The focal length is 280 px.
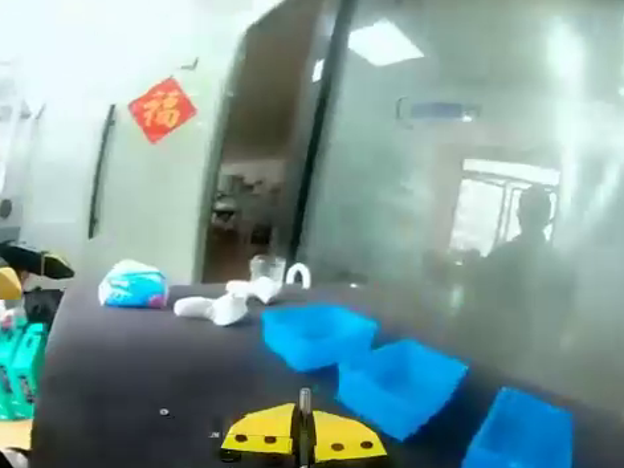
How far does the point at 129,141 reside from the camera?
4.361ft

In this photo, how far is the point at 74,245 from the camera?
4.026 ft

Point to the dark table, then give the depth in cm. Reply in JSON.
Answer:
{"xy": [138, 374], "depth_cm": 26.6}

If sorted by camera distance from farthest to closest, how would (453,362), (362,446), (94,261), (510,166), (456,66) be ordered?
1. (94,261)
2. (456,66)
3. (510,166)
4. (453,362)
5. (362,446)

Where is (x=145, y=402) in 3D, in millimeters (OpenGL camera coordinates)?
(-183, -174, -223)

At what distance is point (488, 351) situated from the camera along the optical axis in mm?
462

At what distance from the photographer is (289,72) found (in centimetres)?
122.7

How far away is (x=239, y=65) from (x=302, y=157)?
3.963 ft

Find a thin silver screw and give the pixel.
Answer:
(304, 407)

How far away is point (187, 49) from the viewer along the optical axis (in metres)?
1.382

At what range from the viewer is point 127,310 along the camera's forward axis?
428mm

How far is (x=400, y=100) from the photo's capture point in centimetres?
68.1

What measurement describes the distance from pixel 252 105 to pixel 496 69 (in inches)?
50.83

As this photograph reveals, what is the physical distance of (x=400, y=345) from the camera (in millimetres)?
388

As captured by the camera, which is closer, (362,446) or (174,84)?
(362,446)

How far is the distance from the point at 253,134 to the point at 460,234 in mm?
1216

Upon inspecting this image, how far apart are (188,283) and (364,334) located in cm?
150.4

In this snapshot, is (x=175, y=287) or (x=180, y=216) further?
(x=180, y=216)

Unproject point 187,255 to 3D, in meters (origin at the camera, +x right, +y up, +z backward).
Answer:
(-0.772, -0.113, -1.625)
